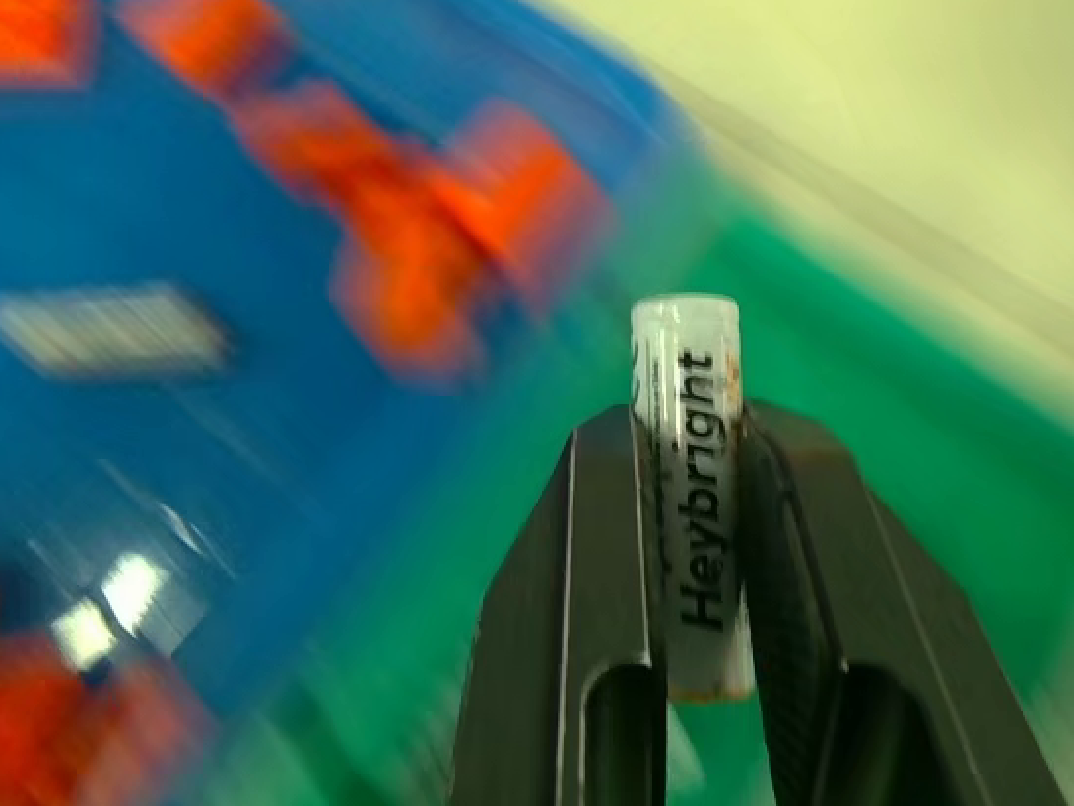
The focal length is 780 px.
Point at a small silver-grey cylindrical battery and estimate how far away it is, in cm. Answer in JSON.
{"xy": [688, 365], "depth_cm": 9.1}
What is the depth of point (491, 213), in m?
0.197
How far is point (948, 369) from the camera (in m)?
0.192
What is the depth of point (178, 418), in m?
0.193
